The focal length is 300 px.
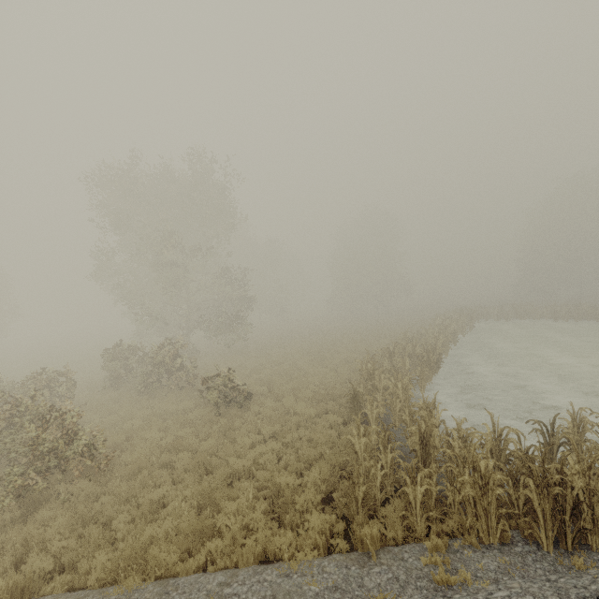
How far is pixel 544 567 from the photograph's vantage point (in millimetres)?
4844

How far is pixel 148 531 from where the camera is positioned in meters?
6.42

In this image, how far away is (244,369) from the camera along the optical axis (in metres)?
18.8

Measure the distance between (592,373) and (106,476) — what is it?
22.1 meters

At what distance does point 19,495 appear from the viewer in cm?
769

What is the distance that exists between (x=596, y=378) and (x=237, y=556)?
1856 cm

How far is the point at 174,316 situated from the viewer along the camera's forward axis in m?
30.0

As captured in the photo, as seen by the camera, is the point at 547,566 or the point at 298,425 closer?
the point at 547,566

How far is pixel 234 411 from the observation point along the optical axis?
40.8ft

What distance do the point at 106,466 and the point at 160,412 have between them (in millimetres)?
4691

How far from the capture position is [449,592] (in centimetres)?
453

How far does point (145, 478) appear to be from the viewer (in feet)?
27.6

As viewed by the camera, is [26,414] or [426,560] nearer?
[426,560]

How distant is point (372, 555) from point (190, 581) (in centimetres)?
317

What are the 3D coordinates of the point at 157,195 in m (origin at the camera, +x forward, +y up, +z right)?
(23.02, 8.02, -10.90)

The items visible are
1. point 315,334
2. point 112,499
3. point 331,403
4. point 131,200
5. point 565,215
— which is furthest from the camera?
point 565,215

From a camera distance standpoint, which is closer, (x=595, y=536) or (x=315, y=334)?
(x=595, y=536)

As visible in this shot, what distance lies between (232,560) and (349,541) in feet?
7.80

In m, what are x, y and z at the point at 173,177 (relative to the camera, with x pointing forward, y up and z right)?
(23.64, 9.64, -9.94)

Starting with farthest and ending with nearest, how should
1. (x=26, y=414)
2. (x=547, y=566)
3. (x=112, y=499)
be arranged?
1. (x=26, y=414)
2. (x=112, y=499)
3. (x=547, y=566)
